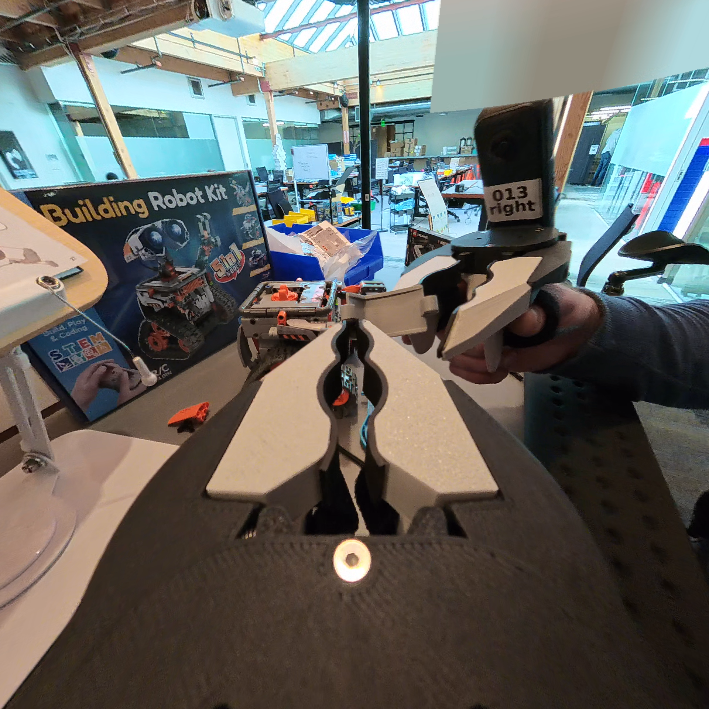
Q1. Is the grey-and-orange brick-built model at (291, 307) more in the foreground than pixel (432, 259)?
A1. No.

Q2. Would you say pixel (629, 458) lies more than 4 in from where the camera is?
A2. Yes.

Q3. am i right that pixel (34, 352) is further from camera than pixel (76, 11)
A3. No.

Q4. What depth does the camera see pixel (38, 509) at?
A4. About 9.6 in.

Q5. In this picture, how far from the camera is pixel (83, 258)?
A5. About 9.5 in.

